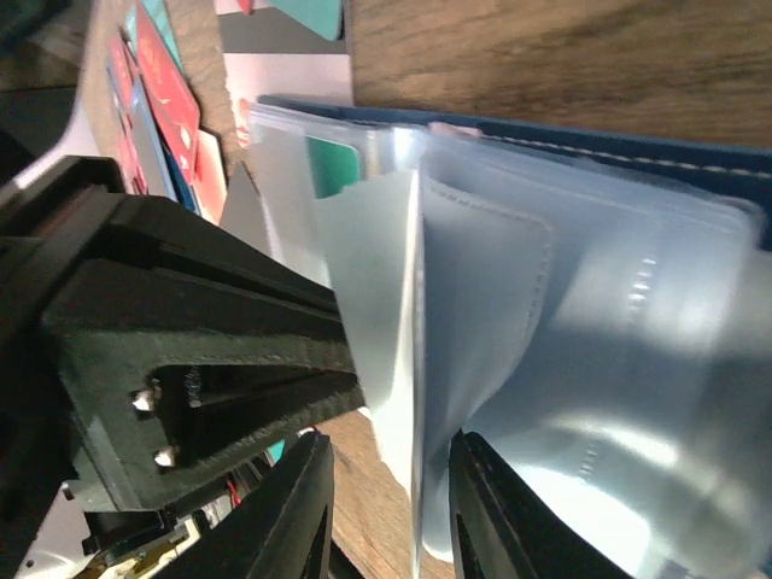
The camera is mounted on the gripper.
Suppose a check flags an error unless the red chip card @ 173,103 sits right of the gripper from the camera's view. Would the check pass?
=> No
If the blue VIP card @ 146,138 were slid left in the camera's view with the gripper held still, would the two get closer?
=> No
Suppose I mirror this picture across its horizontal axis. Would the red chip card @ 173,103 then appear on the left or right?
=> Left
